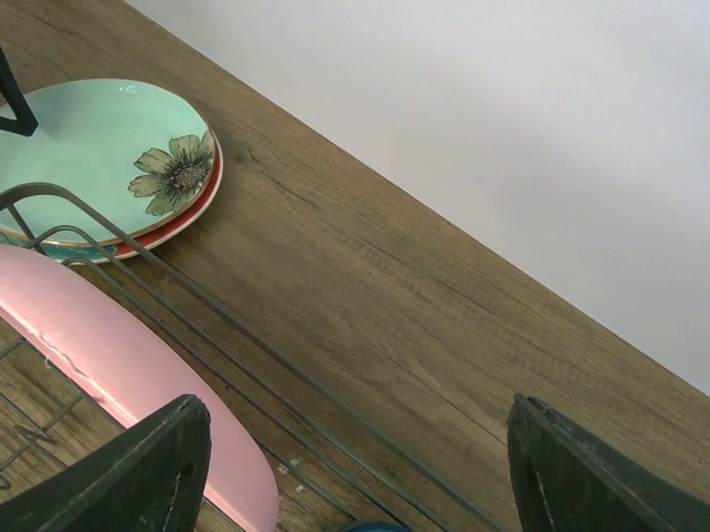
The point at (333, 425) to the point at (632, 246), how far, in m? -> 0.288
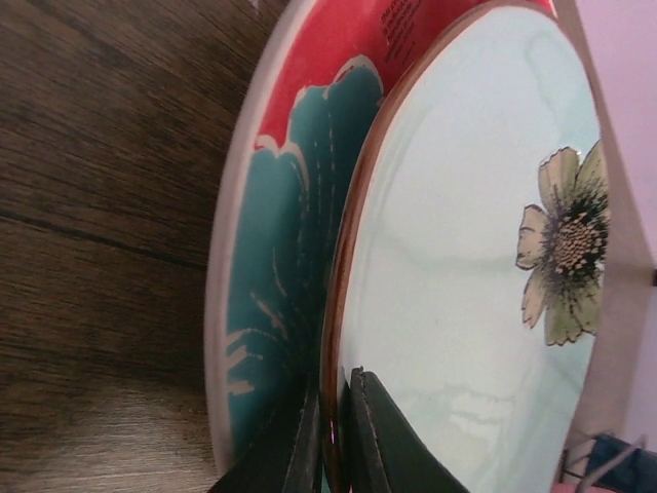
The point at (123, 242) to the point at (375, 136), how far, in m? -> 0.058
